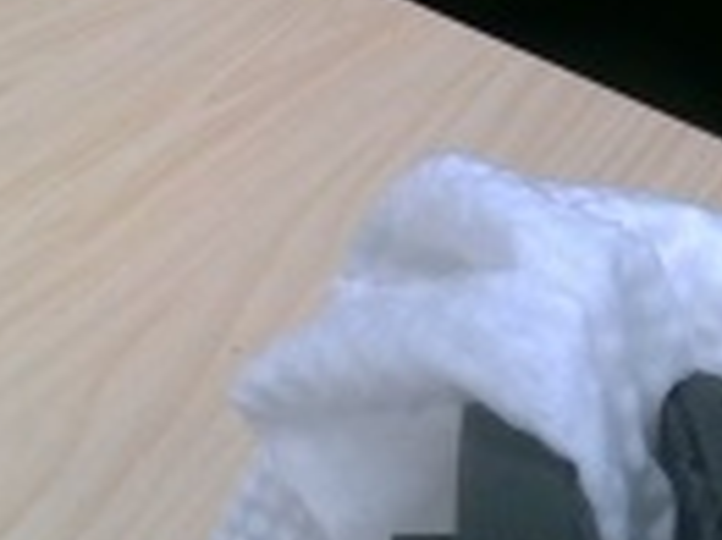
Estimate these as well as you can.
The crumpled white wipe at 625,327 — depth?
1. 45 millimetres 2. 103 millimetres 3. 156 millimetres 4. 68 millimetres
2
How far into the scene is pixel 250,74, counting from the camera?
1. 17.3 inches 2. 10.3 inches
1
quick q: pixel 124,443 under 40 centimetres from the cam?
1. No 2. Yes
2
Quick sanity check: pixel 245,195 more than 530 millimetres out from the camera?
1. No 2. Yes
1
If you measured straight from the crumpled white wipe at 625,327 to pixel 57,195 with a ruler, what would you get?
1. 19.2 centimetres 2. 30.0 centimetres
2
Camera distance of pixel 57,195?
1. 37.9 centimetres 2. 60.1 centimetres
1
